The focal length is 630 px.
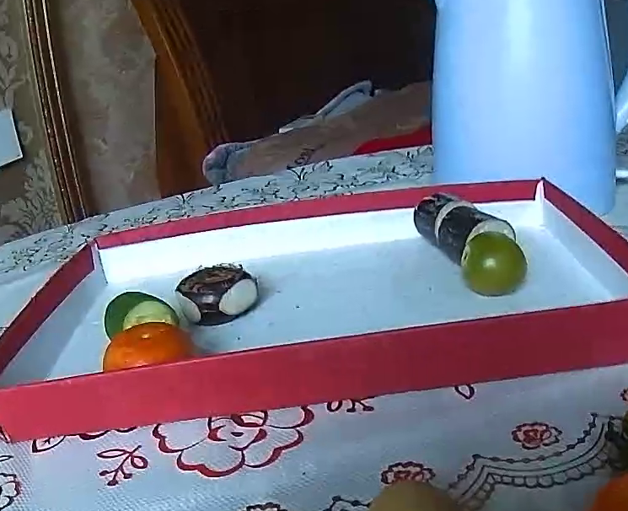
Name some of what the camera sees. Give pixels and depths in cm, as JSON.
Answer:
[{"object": "lime slice", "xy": [139, 312], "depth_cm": 30.2}, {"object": "red tray", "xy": [324, 378], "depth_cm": 25.0}, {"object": "white kettle", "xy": [535, 66], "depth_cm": 42.0}]

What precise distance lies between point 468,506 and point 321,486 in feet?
0.170

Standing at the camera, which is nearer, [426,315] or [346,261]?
[426,315]

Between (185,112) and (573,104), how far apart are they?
3.047ft

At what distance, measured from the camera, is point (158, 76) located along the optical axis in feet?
4.012

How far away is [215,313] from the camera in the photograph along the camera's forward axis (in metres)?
0.334

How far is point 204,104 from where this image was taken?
1.241 m

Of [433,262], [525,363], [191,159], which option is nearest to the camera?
[525,363]

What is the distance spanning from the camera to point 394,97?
5.213 feet

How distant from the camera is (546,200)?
0.404 m

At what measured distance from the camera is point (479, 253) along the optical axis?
12.53 inches

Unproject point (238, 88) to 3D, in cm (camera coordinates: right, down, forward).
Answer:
(-16.6, -36.3, 133.2)

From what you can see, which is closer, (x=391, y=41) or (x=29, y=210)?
(x=29, y=210)

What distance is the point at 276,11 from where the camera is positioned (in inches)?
59.37

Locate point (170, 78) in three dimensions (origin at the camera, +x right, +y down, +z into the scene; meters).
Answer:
(-0.288, -0.358, 1.209)

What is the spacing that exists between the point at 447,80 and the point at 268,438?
321mm

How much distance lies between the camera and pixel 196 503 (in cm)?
21.0

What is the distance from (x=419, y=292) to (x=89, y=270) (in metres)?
0.219
